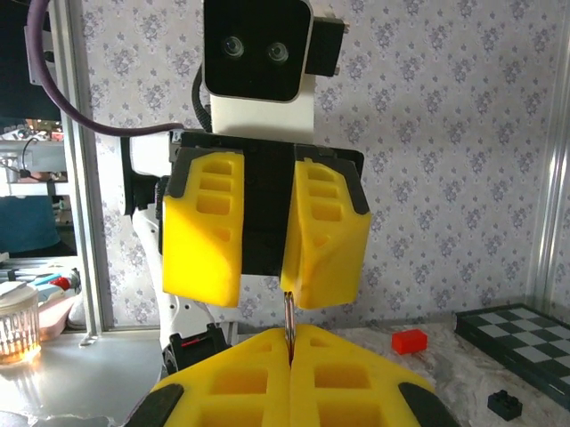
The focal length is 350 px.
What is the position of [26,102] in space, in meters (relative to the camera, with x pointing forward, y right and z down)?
(0.726, -0.548, -0.235)

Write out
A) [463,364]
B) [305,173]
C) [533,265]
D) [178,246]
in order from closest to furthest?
[178,246], [305,173], [463,364], [533,265]

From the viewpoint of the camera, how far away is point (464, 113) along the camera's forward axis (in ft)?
2.475

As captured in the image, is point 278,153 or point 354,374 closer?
point 354,374

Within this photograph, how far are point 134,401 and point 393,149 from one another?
67.0 cm

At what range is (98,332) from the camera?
72.8cm

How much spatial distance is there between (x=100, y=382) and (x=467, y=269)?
796 mm

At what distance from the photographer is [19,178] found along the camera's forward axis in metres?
0.788

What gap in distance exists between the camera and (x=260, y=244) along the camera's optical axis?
0.565 ft

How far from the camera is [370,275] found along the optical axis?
79.9cm

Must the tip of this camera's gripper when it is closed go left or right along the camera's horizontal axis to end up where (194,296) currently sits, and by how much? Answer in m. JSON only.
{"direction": "left", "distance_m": 0.028}

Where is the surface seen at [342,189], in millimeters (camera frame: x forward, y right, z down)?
(135, 22, -10)

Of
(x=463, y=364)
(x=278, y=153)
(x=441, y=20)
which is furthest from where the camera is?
(x=441, y=20)

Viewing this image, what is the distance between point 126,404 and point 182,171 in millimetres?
544

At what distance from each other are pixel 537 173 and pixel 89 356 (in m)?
1.028

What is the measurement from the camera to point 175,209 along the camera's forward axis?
10.6 cm

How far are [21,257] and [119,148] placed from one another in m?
1.004

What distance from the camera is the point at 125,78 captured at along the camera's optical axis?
0.672m

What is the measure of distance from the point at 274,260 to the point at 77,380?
590 millimetres

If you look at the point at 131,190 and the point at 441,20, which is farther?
the point at 441,20

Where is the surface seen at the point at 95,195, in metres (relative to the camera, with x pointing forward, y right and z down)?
(0.705, -0.388, -0.038)

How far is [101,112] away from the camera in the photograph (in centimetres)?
67.8

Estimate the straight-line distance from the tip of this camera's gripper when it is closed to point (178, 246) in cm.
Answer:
4.4

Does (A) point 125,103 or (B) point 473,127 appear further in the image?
(B) point 473,127

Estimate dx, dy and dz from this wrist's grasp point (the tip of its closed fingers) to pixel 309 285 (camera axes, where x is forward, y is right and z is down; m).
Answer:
(0.005, 0.005, -0.015)

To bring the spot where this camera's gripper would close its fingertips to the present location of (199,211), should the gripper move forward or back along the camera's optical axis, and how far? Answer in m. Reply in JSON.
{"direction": "forward", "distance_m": 0.019}

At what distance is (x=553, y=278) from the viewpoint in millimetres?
812
